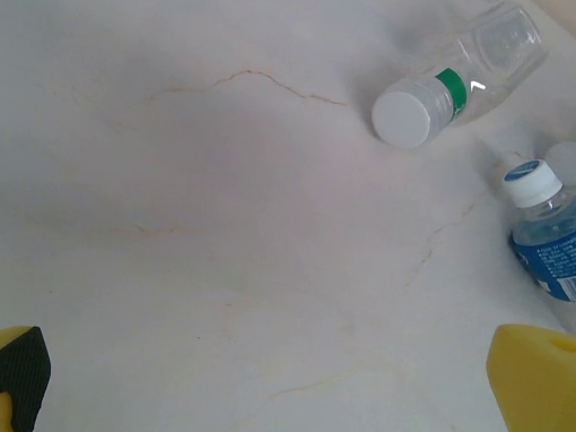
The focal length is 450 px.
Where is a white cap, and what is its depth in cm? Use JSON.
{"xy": [531, 183], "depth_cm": 29.1}
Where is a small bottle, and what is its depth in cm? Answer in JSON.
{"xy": [566, 233], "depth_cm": 28.1}
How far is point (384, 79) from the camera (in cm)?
31.1
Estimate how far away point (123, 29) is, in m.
0.218
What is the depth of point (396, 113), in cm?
25.8
